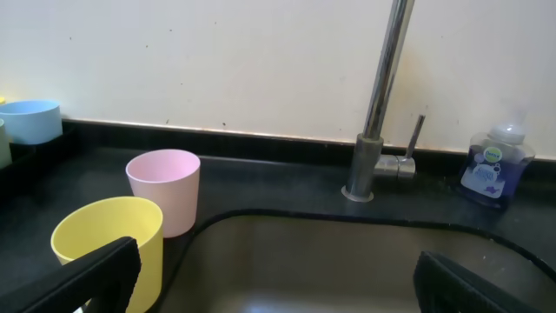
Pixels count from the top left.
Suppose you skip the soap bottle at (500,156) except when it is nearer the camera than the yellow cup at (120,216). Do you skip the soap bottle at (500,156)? yes
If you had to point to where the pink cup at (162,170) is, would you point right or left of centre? left
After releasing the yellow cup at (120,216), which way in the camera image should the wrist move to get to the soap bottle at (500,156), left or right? right
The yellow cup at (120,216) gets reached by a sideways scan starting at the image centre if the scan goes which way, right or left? left
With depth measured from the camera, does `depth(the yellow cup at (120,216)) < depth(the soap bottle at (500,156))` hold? yes
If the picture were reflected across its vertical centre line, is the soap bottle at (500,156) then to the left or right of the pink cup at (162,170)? left
